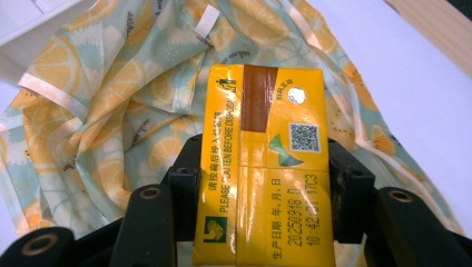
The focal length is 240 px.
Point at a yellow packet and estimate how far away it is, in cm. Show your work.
Location: (264, 218)
Edge pixels: (202, 165), (327, 165)
Span in pixels = 327 - 202 = 125 px
Real span ~ 4.0 cm
Depth = focal length * real span / span in pixels = 240 * 4.0 / 125 = 7.7 cm
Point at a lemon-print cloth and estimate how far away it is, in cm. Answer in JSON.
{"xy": [102, 116], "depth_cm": 14.9}
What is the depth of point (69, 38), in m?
0.14
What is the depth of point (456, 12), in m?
0.28
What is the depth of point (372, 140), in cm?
17.9
